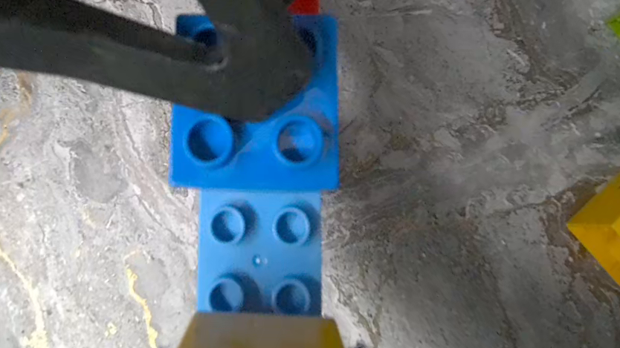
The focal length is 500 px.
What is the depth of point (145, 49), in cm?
8.1
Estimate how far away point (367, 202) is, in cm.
22.1
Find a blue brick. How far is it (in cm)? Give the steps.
Location: (259, 237)
Endpoints: (199, 251), (321, 253)
Size in pixels = √((321 - 199)² + (253 - 251)²) = 122 px
Real size ≈ 2.7 cm
Depth = focal length × real size / size in pixels = 500 × 2.7 / 122 = 11.1 cm
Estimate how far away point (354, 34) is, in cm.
23.7
